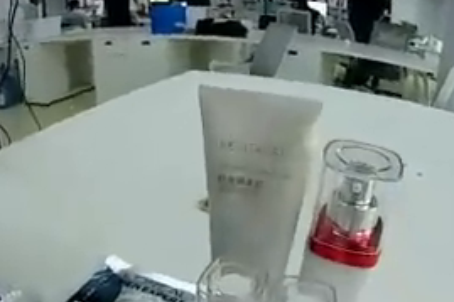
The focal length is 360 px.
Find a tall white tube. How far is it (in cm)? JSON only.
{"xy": [255, 183], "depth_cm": 17.5}
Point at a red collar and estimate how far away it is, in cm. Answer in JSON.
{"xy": [345, 243], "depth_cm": 15.5}
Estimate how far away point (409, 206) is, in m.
0.41
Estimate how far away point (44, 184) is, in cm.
50.1
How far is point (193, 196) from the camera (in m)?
0.46
